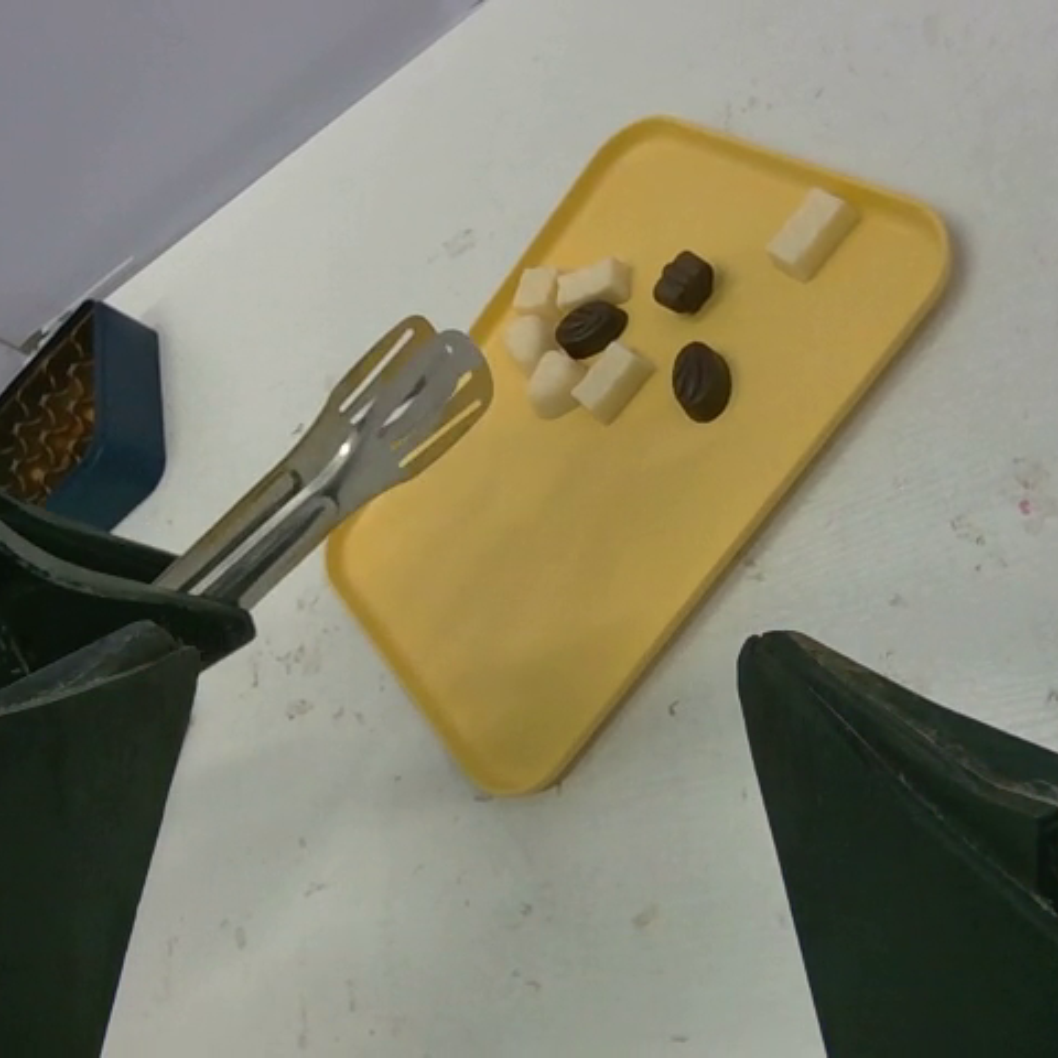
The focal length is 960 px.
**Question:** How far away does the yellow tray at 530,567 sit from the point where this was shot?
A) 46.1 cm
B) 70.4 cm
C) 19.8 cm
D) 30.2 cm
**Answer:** A

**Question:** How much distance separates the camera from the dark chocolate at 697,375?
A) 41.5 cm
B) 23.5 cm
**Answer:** A

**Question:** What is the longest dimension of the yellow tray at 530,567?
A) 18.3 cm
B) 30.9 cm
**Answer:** B

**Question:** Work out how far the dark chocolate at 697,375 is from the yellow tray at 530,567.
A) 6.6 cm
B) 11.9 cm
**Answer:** B

